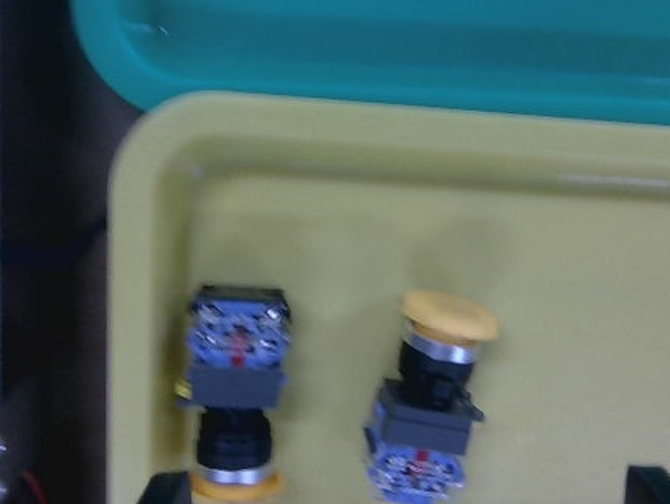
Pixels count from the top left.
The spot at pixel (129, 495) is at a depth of 0.258 m.
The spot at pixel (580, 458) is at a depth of 0.299 m.
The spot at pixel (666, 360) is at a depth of 0.294 m.
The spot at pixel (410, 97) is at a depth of 0.244 m.
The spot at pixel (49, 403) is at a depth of 0.280 m.
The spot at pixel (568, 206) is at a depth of 0.280 m.
